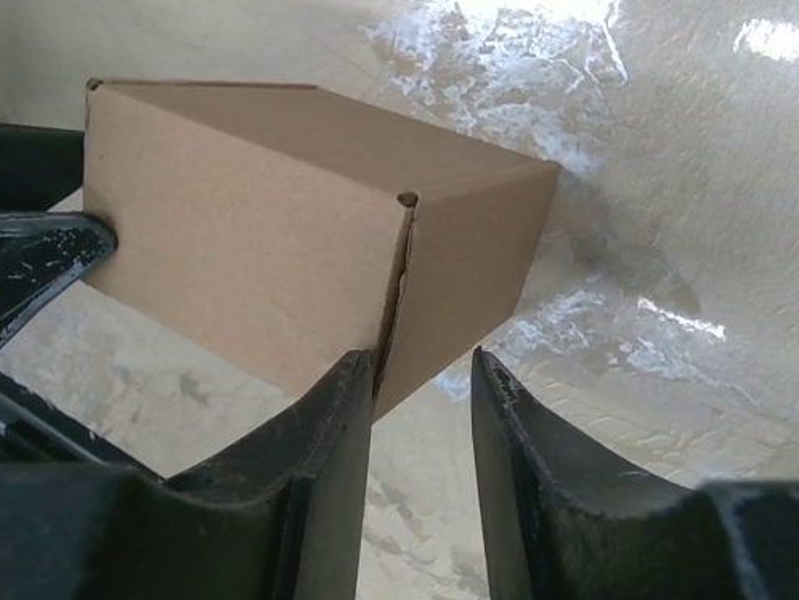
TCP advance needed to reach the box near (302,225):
24 mm
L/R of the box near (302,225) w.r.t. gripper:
left
